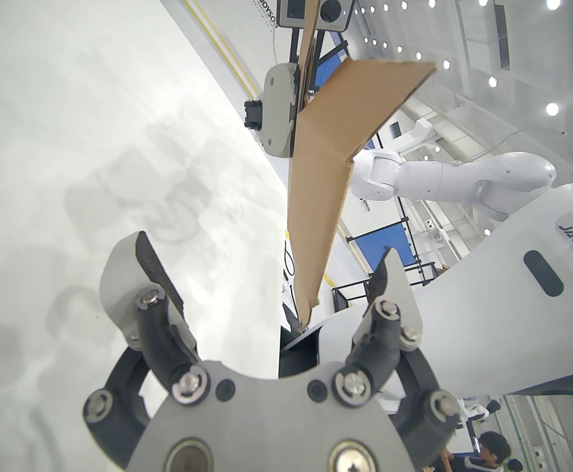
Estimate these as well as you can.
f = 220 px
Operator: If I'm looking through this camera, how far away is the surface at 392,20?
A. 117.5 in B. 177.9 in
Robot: B. 177.9 in
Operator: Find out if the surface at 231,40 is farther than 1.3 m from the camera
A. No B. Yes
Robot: B. Yes
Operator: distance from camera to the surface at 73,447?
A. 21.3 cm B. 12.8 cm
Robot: B. 12.8 cm
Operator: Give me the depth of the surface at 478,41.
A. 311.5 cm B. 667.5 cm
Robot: A. 311.5 cm
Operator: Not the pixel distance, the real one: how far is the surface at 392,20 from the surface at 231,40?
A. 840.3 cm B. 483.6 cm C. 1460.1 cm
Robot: B. 483.6 cm
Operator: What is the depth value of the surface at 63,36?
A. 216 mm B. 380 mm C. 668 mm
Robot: A. 216 mm
